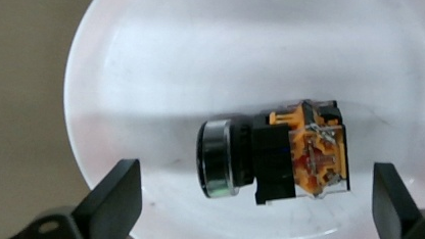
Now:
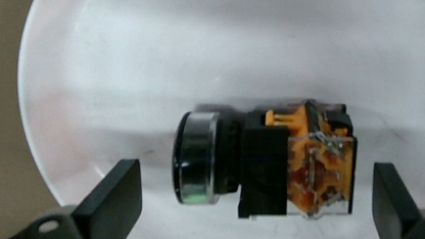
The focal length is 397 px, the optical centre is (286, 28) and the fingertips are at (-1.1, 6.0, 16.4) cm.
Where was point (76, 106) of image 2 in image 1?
[112, 128]
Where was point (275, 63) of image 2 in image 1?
[272, 73]
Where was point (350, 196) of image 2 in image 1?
[347, 175]
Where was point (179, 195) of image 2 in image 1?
[205, 191]
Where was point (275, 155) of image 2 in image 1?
[280, 148]
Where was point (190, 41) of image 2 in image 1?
[201, 62]
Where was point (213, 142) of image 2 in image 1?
[228, 144]
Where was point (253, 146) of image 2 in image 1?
[262, 143]
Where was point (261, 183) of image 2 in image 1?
[272, 173]
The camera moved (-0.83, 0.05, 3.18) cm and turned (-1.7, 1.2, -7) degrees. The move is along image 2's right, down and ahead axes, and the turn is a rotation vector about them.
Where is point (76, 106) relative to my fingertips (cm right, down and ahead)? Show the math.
Match in image 1: (112, 128)
Lens distortion: small
Without the rotation = (112, 128) rotated by (1.7, -1.2, 7) degrees = (93, 94)
Disparity in x = 93 − 76 = 17 px
Pixels from centre = 93 − 286 = -193 px
Depth = (focal length × move right − pixels from centre × move ahead) ÷ disparity = (397 × (-0.83) − (-193) × 3.18) ÷ 17 = (-329.51 − (-613.74)) ÷ 17 = 284.23 ÷ 17 = 16.7 cm
Right of the camera = (x − centre x) × depth ÷ focal length = (76 − 286) × 16.7 ÷ 397 = -8.8 cm
Down from the camera = (y − centre y) × depth ÷ focal length = (106 − 28) × 16.7 ÷ 397 = 3.3 cm
From the fingertips = (right, down, depth) − fingertips = (-8.8, 3.3, 16.7) − (-1.1, 6.0, 16.4) = (-7.7, -2.7, 0.3) cm
Between the fingers? no
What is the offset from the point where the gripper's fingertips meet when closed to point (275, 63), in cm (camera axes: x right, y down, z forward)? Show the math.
Match in image 1: (272, 73)
Lens distortion: small
Without the rotation = (272, 73) rotated by (1.7, -1.2, 7) degrees = (259, 59)
Disparity in x = 259 − 275 = -16 px
Pixels from centre = 259 − 286 = -27 px
Depth = (focal length × move right − pixels from centre × move ahead) ÷ disparity = (397 × (-0.83) − (-27) × 3.18) ÷ (-16) = (-329.51 − (-85.86)) ÷ (-16) = -243.65 ÷ (-16) = 15.2 cm
Right of the camera = (x − centre x) × depth ÷ focal length = (275 − 286) × 15.2 ÷ 397 = -0.4 cm
Down from the camera = (y − centre y) × depth ÷ focal length = (63 − 28) × 15.2 ÷ 397 = 1.3 cm
From the fingertips = (right, down, depth) − fingertips = (-0.4, 1.3, 15.2) − (-1.1, 6.0, 16.4) = (0.7, -4.7, -1.2) cm
Between the fingers? no
